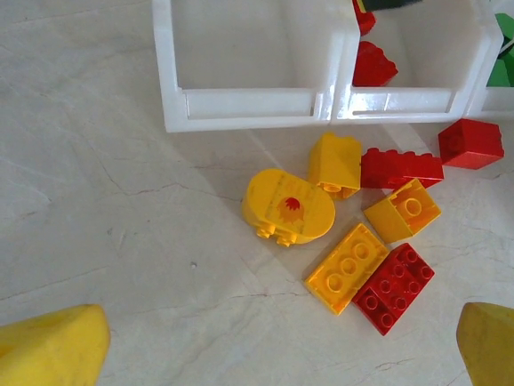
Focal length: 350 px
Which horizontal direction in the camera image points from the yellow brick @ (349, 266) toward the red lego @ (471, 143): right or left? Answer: right
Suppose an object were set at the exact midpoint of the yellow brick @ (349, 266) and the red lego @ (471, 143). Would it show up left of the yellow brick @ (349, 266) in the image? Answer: no
